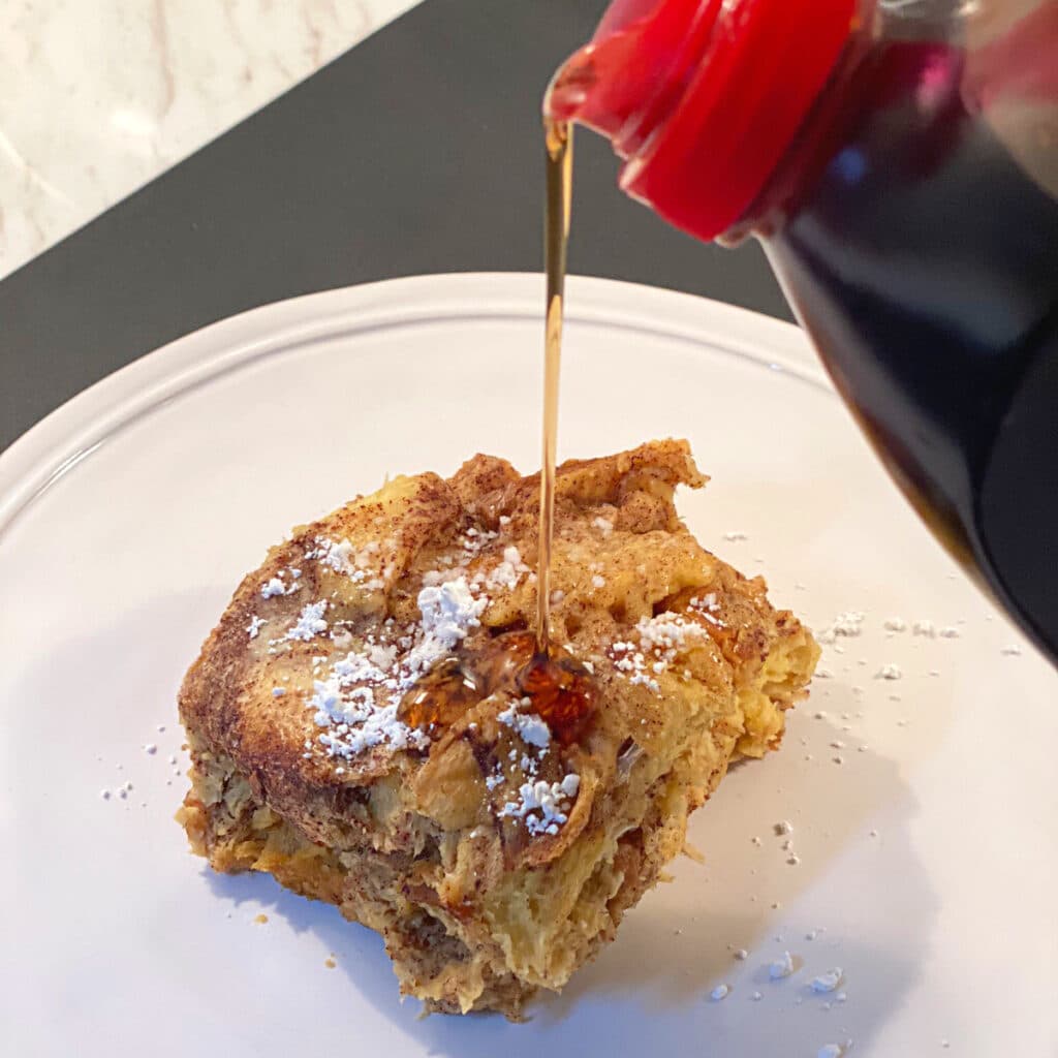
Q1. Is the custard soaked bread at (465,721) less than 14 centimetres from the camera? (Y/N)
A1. N.

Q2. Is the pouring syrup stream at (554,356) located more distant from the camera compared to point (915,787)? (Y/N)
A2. N.

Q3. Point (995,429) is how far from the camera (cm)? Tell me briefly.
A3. Its depth is about 23.2 centimetres.

